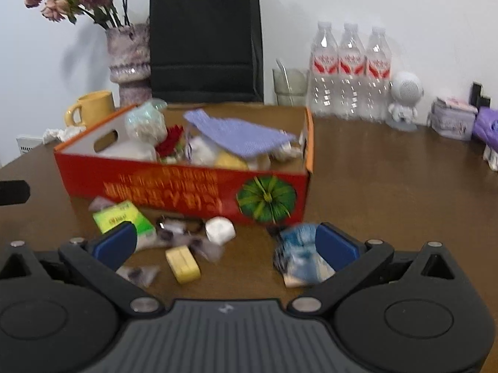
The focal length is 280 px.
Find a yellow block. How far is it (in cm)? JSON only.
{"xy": [186, 270], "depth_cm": 22.1}
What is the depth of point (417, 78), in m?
0.491
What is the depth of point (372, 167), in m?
0.391
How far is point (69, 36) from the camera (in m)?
0.781
